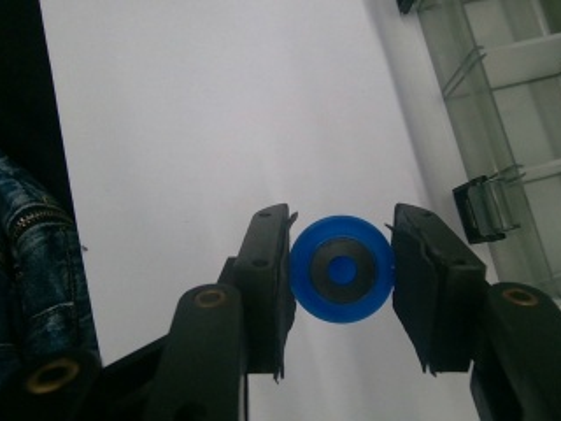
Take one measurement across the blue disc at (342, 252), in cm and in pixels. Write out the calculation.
Physical size ≈ 2.4 cm
Endpoints: (342, 216), (342, 321)
Apparent size = 321 - 216 = 105 px
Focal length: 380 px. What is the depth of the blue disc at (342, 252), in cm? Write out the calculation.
Depth = focal length * physical size / apparent size = 380 * 2.4 / 105 = 8.7 cm
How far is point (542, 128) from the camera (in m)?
0.19
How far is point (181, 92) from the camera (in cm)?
18.5
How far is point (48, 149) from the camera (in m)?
0.25
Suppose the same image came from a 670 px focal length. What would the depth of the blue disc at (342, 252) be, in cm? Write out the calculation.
Depth = focal length * physical size / apparent size = 670 * 2.4 / 105 = 15.3 cm
